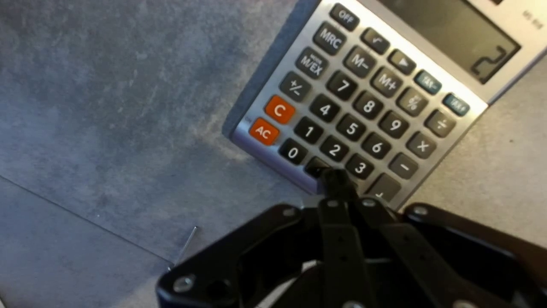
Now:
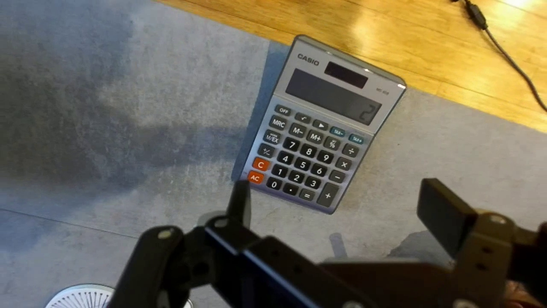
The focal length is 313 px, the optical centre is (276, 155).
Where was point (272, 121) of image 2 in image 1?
[321, 33]
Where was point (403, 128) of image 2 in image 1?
[526, 114]
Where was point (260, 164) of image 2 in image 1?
[278, 109]
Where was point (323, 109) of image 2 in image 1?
[414, 34]
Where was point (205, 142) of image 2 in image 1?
[194, 52]
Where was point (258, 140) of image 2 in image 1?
[285, 65]
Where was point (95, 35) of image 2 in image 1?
out of view
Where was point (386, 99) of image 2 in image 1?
[533, 39]
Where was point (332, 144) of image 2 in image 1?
[413, 104]
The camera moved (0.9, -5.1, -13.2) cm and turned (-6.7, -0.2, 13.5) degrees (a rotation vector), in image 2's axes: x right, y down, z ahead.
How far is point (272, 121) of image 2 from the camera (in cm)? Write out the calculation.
Match in image 1: (321, 33)
Lens distortion: small
Corrected for the turn = (321, 33) rotated by (6.7, 0.2, -13.5) degrees = (289, -19)
Parallax in y = -19 - 121 = -140 px
Pixels from centre = -19 - 155 = -174 px
Depth = (focal length * move down - pixels from centre * move ahead) / parallax = (313 * (-5.1) - (-174) * (-13.2)) / (-140) = (-1596.3 - 2296.8) / (-140) = -3893.1 / (-140) = 27.8 cm
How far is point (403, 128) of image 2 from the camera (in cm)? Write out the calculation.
Match in image 1: (526, 114)
Lens distortion: small
Corrected for the turn = (526, 114) rotated by (6.7, 0.2, -13.5) degrees = (515, 16)
Parallax in x = 515 - 403 = 112 px
Pixels from centre = 515 - 276 = 239 px
Depth = (focal length * move right - pixels from centre * move ahead) / parallax = (313 * 0.9 - 239 * (-13.2)) / 112 = (281.7 - (-3154.8)) / 112 = 3436.5 / 112 = 30.7 cm
